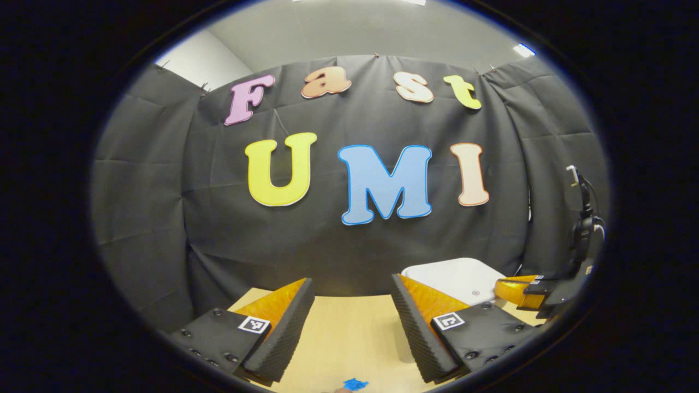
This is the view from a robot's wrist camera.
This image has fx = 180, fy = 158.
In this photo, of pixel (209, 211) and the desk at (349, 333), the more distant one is pixel (209, 211).
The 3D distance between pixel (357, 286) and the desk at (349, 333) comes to 9.3in.
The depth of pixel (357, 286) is 24.3in.
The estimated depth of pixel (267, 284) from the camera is 23.5in.
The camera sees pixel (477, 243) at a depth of 25.6in.
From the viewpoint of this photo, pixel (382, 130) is 24.9in away.
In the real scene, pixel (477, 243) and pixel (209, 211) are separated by 48.3in, point to point.
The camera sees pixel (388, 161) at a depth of 24.9in.
